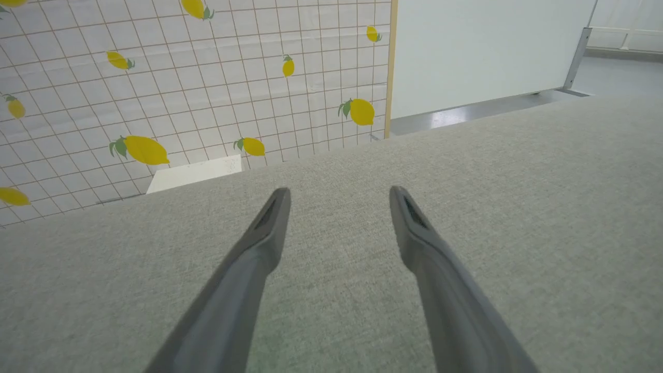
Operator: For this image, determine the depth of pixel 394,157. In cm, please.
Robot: About 22.9 cm from the camera.
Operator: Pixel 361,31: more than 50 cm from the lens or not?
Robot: yes
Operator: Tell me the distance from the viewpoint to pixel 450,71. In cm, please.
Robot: Maybe 100.4 cm.
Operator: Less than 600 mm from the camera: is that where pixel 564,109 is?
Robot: yes
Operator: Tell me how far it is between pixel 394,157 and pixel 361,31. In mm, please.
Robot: Around 550 mm.
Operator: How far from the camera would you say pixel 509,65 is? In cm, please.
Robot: 108.1 cm.
